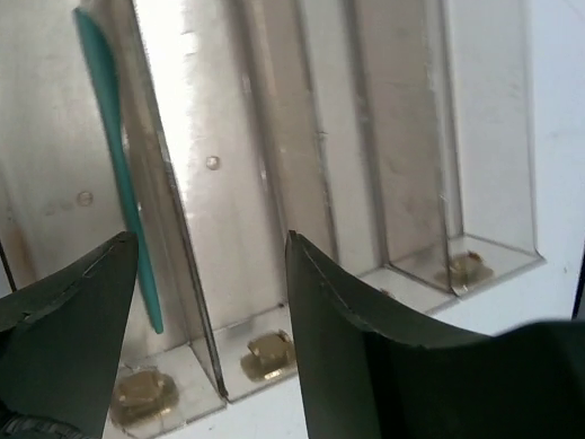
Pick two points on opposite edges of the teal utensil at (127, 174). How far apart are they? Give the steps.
Real span ~ 17.8 cm
Opposite edges: (88, 14), (162, 316)
Apparent span = sqrt((162 - 88)**2 + (316 - 14)**2) = 311 px
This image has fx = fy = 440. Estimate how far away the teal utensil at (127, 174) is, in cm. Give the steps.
Depth = focal length * real span / apparent span = 440 * 17.8 / 311 = 25.2 cm
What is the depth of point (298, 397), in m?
0.327
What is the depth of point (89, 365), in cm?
10.1
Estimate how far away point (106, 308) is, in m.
0.114
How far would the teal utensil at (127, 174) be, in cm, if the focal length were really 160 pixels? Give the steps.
Depth = focal length * real span / apparent span = 160 * 17.8 / 311 = 9.2 cm
